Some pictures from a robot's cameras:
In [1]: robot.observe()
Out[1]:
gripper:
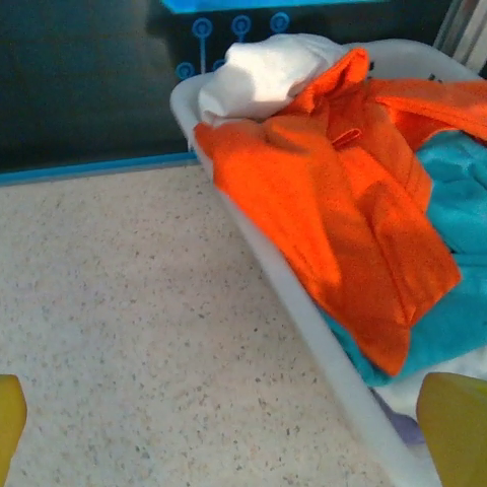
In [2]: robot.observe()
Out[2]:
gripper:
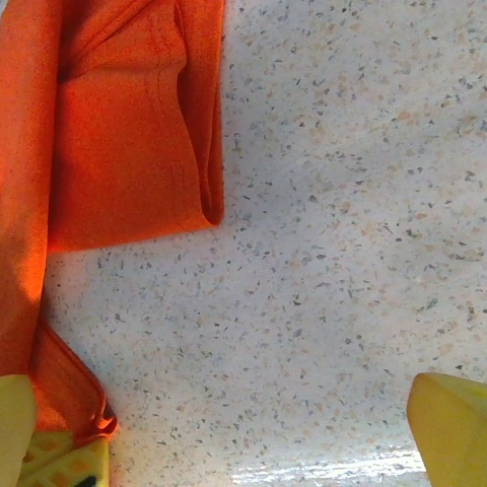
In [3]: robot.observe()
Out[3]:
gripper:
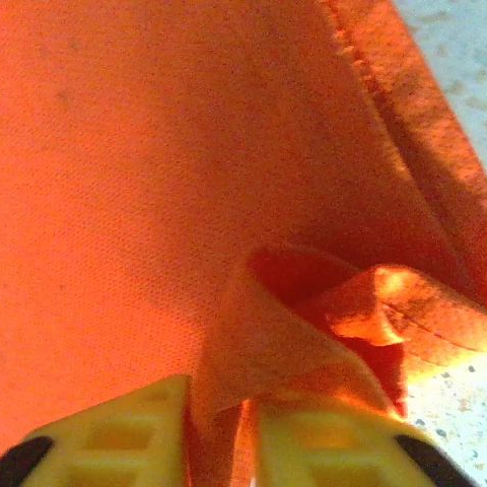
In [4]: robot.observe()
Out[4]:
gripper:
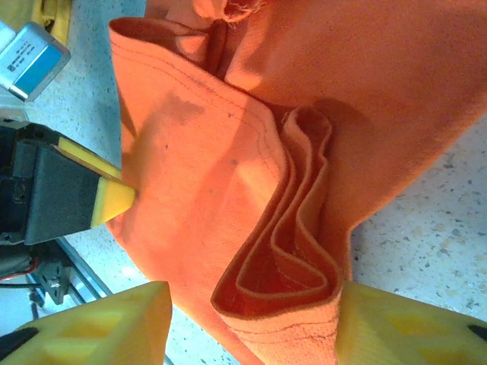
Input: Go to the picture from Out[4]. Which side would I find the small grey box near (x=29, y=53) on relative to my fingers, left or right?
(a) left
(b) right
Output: a
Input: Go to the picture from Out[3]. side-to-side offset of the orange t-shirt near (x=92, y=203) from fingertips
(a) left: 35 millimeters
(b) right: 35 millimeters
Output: a
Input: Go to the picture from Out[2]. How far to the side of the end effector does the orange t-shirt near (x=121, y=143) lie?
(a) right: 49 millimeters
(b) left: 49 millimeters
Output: b
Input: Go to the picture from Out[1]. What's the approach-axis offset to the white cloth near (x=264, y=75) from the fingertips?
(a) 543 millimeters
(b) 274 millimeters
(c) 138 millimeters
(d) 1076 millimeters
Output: b
